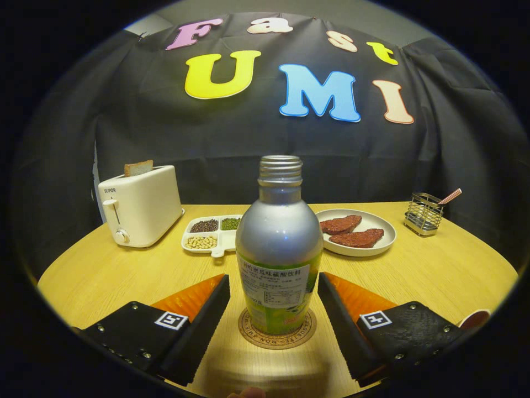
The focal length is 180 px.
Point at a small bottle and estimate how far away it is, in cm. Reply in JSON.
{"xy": [279, 232], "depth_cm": 9.8}
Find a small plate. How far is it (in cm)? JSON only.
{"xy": [372, 221], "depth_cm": 41.3}
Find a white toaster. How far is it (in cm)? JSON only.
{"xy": [144, 210], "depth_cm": 28.6}
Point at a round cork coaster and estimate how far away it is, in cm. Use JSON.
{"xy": [303, 333], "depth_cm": 13.7}
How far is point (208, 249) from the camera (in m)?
0.305
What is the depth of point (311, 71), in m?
0.521
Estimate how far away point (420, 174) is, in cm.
67.8
